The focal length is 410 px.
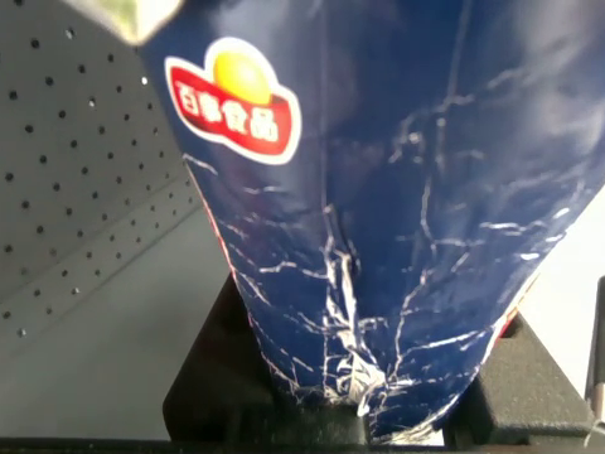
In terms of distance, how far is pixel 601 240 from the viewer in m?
0.609

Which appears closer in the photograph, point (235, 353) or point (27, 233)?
point (235, 353)

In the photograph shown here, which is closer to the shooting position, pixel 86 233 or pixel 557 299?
pixel 86 233

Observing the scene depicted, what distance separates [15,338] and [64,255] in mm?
74

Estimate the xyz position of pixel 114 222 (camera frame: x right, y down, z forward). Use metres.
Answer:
(-0.168, -0.004, 0.374)

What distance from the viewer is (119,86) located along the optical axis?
0.325m

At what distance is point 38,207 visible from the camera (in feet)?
1.012

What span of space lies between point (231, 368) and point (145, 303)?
0.332 meters

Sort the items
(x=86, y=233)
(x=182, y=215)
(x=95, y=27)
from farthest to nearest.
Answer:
(x=182, y=215), (x=86, y=233), (x=95, y=27)

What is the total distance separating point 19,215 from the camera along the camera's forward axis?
29.8cm

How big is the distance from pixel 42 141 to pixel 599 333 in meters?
0.623

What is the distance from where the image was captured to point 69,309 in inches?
14.43

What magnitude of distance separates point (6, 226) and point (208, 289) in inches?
6.41

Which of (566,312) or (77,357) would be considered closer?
(77,357)

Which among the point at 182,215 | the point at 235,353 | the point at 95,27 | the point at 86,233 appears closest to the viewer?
the point at 235,353

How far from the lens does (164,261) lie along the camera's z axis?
409mm

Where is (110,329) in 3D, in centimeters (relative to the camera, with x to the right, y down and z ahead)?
(-16.3, 8.7, 35.4)

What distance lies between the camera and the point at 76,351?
33.8cm

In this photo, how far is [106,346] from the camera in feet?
1.124

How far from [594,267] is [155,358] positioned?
1.922ft

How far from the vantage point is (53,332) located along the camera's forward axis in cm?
35.0

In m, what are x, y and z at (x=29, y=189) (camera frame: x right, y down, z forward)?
(-0.192, -0.026, 0.297)

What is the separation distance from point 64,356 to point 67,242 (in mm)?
91
